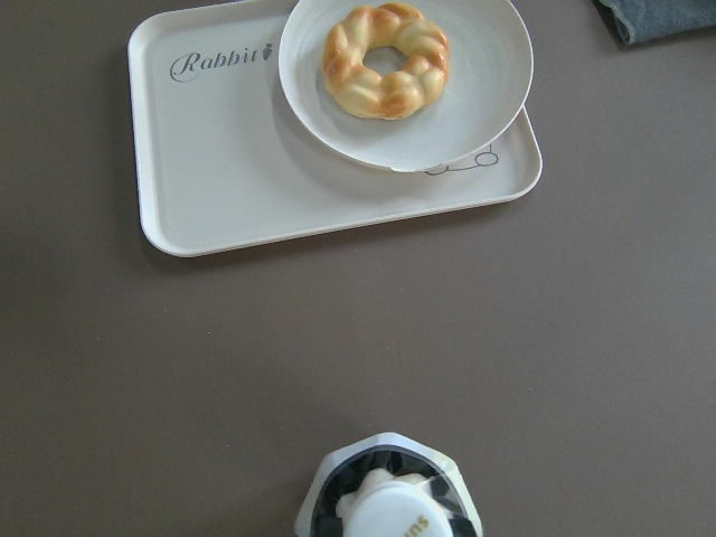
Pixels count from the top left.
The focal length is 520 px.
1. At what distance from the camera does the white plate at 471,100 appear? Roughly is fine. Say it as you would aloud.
Forty-two centimetres
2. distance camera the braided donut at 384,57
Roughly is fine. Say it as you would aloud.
Forty-three centimetres
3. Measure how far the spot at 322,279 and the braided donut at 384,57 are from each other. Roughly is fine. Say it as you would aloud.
Nineteen centimetres
